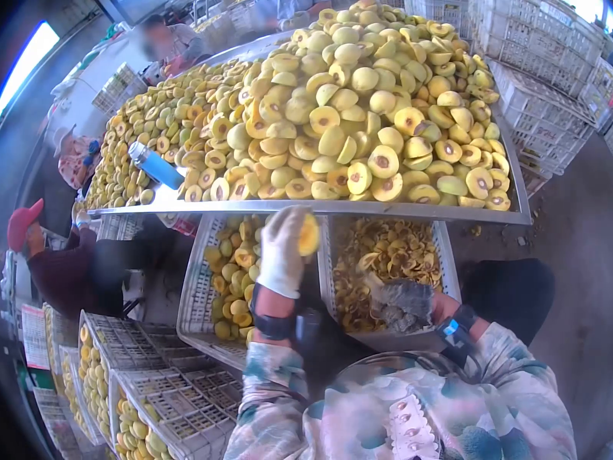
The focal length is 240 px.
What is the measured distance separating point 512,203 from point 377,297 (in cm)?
37.9

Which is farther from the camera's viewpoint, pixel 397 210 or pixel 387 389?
pixel 397 210

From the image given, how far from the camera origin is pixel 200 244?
0.79 meters

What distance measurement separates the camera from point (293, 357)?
13.33 inches

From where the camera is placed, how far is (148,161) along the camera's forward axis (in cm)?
61.8

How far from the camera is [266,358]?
1.013ft

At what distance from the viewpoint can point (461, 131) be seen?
408 mm

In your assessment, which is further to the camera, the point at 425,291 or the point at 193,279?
the point at 193,279

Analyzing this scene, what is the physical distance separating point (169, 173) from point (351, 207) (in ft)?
2.11

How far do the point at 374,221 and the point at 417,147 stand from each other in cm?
34.7

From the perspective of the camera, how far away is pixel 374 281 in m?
0.36

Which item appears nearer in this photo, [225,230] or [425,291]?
[425,291]

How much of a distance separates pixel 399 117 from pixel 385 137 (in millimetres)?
63

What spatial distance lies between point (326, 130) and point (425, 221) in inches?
17.19

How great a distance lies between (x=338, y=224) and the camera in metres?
0.76

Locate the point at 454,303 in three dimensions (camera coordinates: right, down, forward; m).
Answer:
(0.243, 0.122, 0.319)

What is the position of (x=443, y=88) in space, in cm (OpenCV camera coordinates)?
(32.1, -35.4, 42.5)

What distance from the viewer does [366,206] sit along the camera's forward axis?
439 millimetres

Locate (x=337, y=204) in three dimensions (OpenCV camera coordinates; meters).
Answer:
(0.059, -0.050, 0.453)

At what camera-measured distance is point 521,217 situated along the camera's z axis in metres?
0.32

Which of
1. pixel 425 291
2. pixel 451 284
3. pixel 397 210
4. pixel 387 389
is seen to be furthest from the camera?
pixel 451 284

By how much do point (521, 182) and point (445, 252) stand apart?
27.8 centimetres

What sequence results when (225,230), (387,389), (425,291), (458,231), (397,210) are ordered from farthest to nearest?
(225,230) > (458,231) > (397,210) > (425,291) > (387,389)
